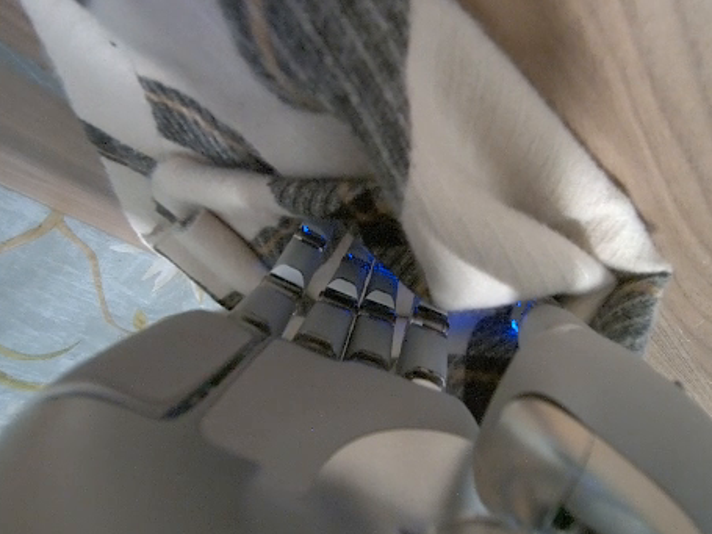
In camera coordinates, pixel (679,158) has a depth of 103 mm.
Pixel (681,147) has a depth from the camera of 100 mm.
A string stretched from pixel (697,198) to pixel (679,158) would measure 21 mm.
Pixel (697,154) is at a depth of 100 mm.
